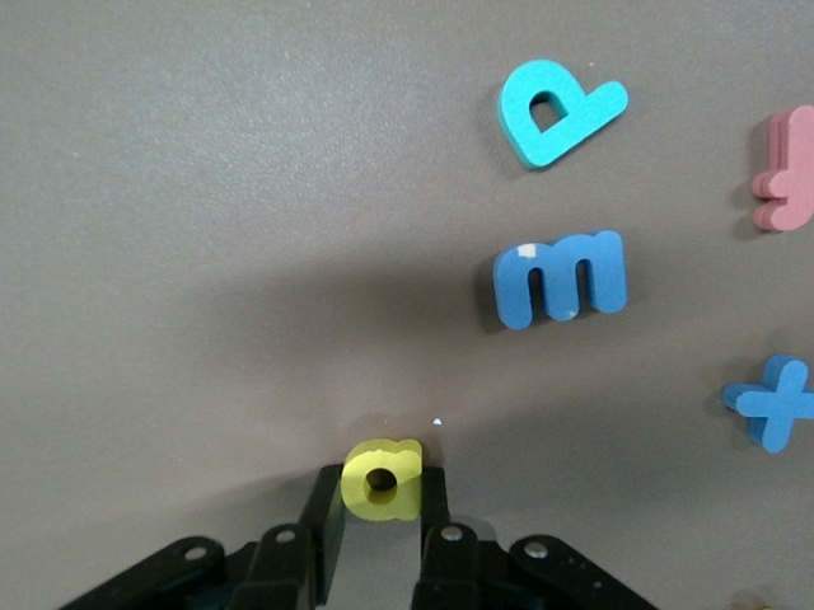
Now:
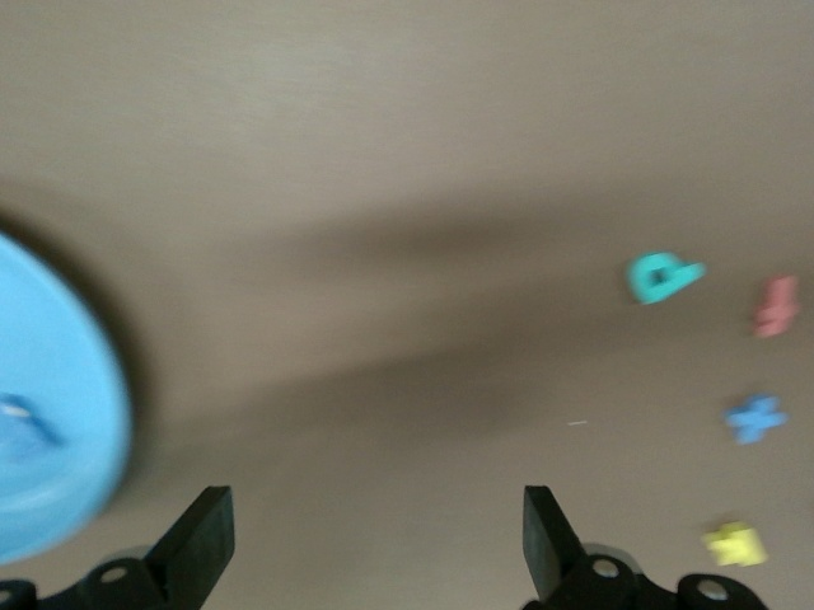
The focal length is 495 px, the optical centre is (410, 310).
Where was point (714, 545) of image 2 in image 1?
out of view
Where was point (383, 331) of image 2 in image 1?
[37, 250]
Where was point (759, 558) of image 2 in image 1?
out of view
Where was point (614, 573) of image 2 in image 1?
on the gripper
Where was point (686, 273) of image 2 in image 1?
[597, 104]
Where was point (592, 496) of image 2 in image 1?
hidden
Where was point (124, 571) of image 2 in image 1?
on the gripper
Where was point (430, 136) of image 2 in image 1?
out of view
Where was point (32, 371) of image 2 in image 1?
out of view
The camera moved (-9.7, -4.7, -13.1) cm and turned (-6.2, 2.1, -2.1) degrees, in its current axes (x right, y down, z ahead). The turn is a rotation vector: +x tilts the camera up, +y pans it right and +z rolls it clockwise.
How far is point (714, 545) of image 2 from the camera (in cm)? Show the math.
Same point in image 1: out of view, so can't triangulate
Estimated depth ≈ 32.4 cm
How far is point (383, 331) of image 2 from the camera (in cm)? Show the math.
Same point in image 1: (37, 250)
Lens distortion: small
Without the rotation = (37, 250) rotated by (6.2, -2.1, 2.1) degrees = (3, 177)
Parallax in x = 3 - 383 = -380 px
Pixels from centre = 3 - 410 = -407 px
Depth = (focal length * move right - pixels from centre * move ahead) / parallax = (495 * (-9.7) - (-407) * (-13.1)) / (-380) = (-4801.5 - 5331.7) / (-380) = -10133.2 / (-380) = 26.7 cm
